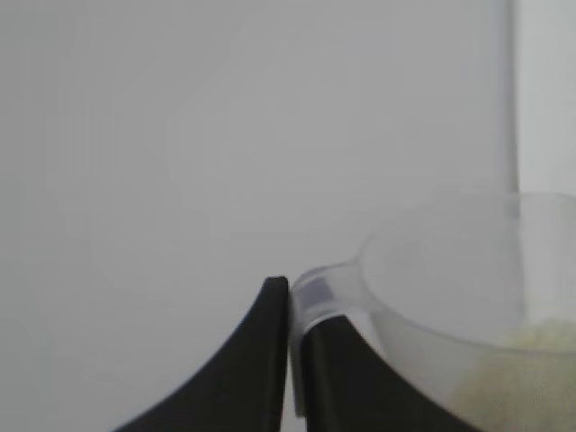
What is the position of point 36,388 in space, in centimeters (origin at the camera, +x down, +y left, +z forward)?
(13.7, 19.1, 34.8)

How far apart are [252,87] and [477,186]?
0.721 feet

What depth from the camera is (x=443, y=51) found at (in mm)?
450

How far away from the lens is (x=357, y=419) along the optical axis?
63 mm

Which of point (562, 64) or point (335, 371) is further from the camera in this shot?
point (562, 64)

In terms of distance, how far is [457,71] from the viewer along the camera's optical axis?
0.449 meters

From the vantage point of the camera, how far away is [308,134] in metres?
0.392

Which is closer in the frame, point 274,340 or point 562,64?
point 274,340

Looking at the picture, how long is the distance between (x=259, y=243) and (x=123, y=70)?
179 mm

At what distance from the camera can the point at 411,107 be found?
0.428 metres

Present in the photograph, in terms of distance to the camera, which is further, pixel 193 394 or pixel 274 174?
pixel 274 174

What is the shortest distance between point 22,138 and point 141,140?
0.091m

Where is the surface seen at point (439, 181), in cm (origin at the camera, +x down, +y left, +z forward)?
(-2.0, -13.0, 41.7)

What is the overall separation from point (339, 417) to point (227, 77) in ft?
1.158

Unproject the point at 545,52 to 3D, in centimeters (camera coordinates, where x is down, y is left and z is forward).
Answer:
(-13.1, -21.9, 40.7)

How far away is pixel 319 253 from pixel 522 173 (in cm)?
20.0

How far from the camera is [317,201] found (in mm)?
381

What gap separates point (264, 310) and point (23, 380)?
334 millimetres

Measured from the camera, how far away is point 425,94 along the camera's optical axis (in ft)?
1.427

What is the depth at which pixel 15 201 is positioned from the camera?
359mm

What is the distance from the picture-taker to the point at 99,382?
14.21 inches
